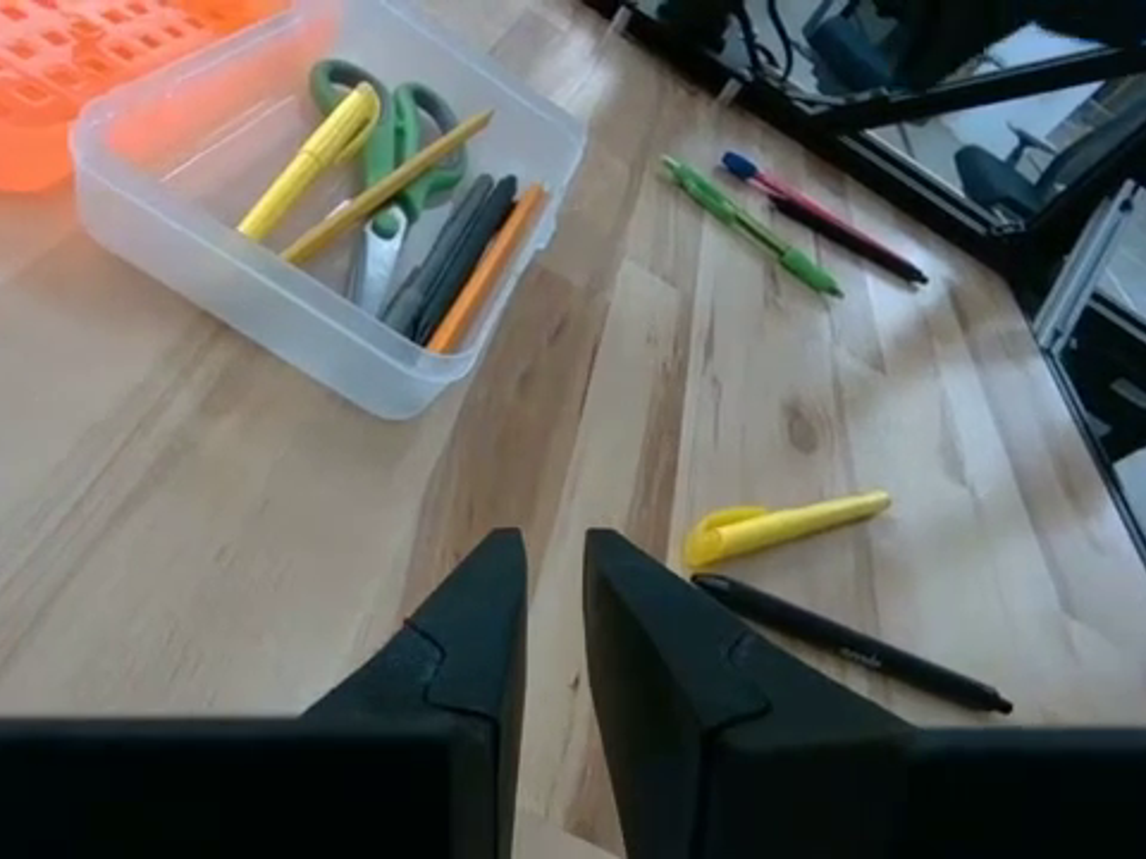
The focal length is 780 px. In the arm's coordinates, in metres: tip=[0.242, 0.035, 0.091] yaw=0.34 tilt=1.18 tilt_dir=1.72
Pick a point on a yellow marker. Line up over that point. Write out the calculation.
Yellow marker: pixel (789, 526)
Going straight down, the gripper lands at: (352, 807)
Error right in the image ≈ 0.158 m
Error up in the image ≈ 0.126 m
Image right, in the arm's axes = (cos(yaw), sin(yaw)) = (cos(0.34), sin(0.34)) = (0.943, 0.333)
Image up, in the arm's axes = (-sin(yaw), cos(yaw)) = (-0.333, 0.943)
Move = error right × image right + error up × image up = 0.158 × (0.943, 0.333) + 0.126 × (-0.333, 0.943) = (0.107, 0.171) m
Goal = tip + move = (0.242, 0.035) + (0.107, 0.171) = (0.349, 0.206) m
Distance to move = √(0.107² + 0.171²) = 0.202 m
Lined up already (within 0.02 m)? 0.202 ≥ 0.02, so no
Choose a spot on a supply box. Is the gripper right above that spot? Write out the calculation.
Supply box: pixel (201, 251)
Going straight down, the gripper lands at: (352, 807)
Error right in the image ≈ -0.074 m
Error up in the image ≈ 0.131 m
Image right, in the arm's axes = (cos(yaw), sin(yaw)) = (cos(0.34), sin(0.34)) = (0.943, 0.333)
Image up, in the arm's axes = (-sin(yaw), cos(yaw)) = (-0.333, 0.943)
Move = error right × image right + error up × image up = -0.074 × (0.943, 0.333) + 0.131 × (-0.333, 0.943) = (-0.113, 0.099) m
Goal = tip + move = (0.242, 0.035) + (-0.113, 0.099) = (0.129, 0.134) m
Distance to move = √((-0.113)² + 0.099²) = 0.150 m
Lined up (within 0.02 m)? 0.150 ≥ 0.02, so no
